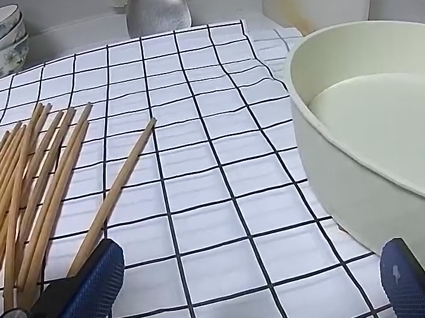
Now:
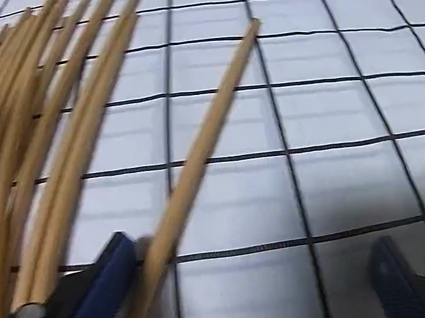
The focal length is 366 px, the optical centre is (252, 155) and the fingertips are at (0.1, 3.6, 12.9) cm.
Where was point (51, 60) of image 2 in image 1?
[40, 149]
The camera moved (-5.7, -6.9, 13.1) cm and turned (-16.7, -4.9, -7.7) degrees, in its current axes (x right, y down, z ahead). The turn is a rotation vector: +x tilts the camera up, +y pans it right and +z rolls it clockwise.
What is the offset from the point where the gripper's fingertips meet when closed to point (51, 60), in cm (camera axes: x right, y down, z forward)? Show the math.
Match in image 1: (40, 149)
Lens distortion: too large to triangulate
Depth ~ 17.9 cm
Right of the camera ~ -11.3 cm
Down from the camera ~ -5.4 cm
From the fingertips = (right, down, depth) - fingertips = (-11.3, -5.4, 17.9) - (0.1, 3.6, 12.9) = (-11.4, -9.0, 5.0) cm
Between the fingers? no
